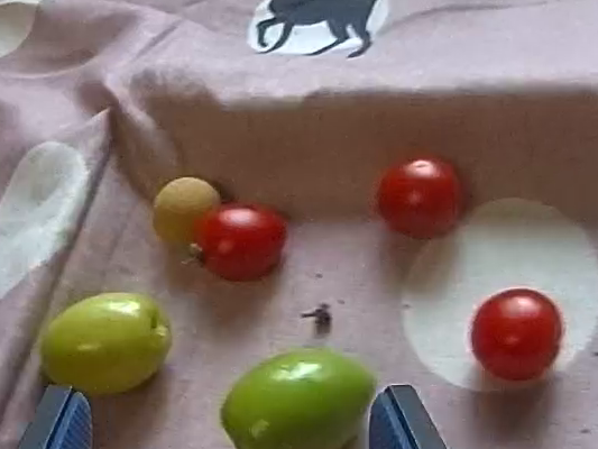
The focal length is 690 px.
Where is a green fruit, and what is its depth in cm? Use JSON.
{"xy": [297, 406], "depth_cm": 18.7}
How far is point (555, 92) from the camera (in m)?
0.212
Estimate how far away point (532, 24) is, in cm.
26.7
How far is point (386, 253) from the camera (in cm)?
23.8
